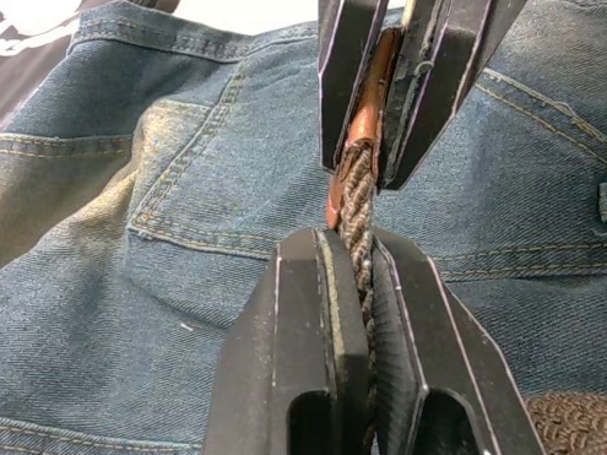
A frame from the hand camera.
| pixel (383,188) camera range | 10 cm |
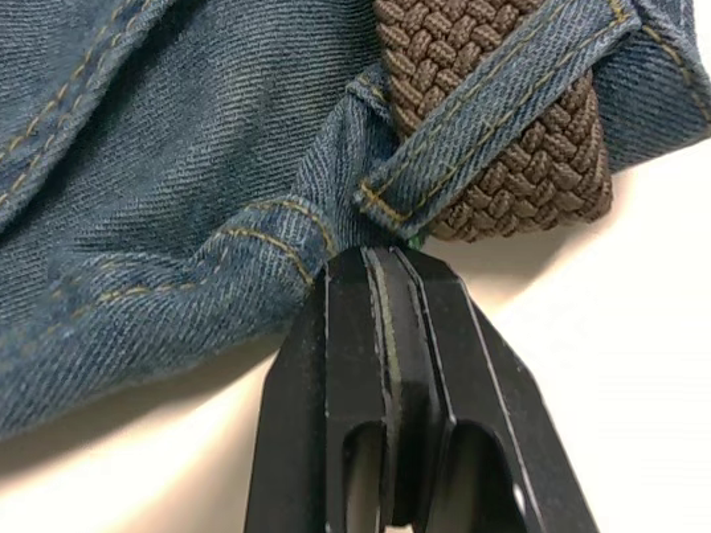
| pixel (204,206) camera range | 10 cm |
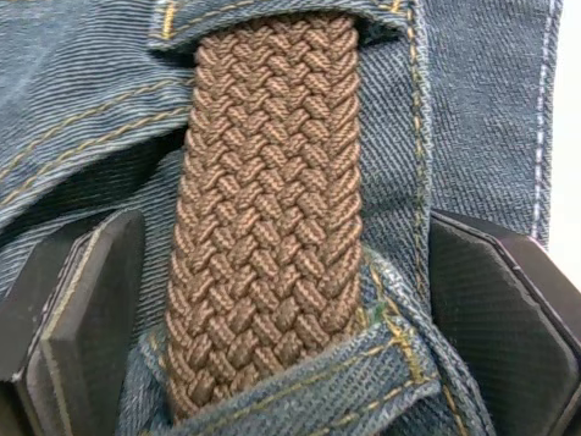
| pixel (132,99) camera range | 9 cm |
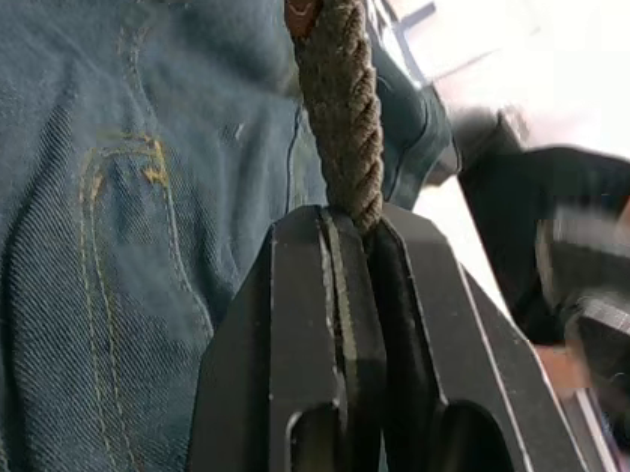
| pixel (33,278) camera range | 12 cm |
